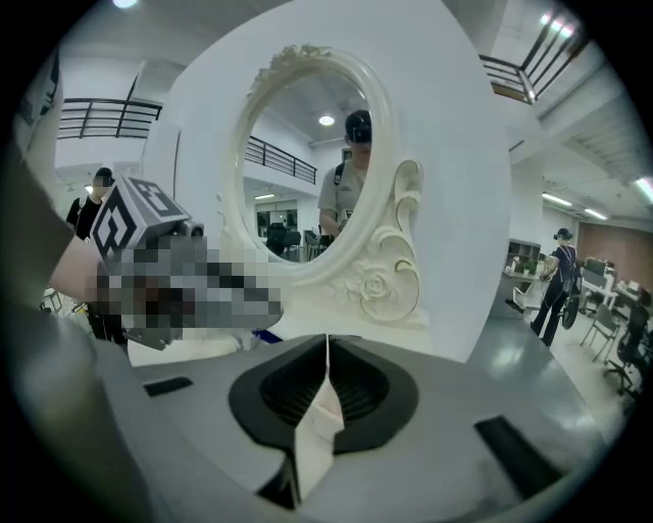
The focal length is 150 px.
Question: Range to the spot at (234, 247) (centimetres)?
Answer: It's about 47.9 cm away.

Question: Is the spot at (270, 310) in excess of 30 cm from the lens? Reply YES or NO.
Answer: NO.

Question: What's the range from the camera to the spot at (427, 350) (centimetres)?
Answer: 22.8 cm, roughly.

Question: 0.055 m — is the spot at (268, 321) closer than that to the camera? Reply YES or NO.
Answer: NO.

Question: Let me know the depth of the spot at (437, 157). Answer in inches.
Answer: Close to 8.4 in.

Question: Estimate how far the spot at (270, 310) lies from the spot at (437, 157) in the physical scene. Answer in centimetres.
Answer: 34.8 cm or so.

